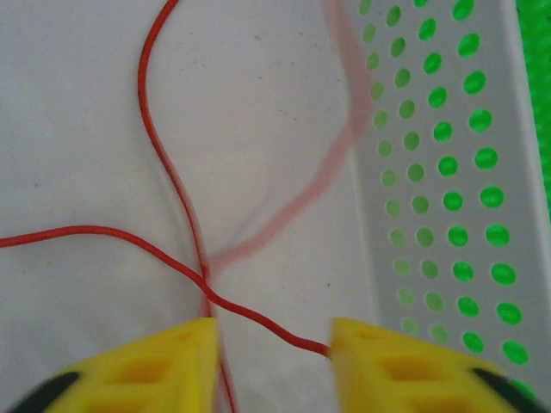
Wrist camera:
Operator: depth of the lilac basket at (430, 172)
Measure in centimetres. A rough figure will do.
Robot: 14 centimetres.
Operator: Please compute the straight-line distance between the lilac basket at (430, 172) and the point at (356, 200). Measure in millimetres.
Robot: 41 millimetres.
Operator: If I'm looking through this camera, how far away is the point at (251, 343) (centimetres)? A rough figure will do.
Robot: 14 centimetres.
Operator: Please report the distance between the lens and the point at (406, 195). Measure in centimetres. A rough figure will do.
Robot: 15 centimetres.
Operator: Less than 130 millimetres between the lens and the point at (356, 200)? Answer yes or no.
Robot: No.
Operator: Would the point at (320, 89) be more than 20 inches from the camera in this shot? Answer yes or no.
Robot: No.
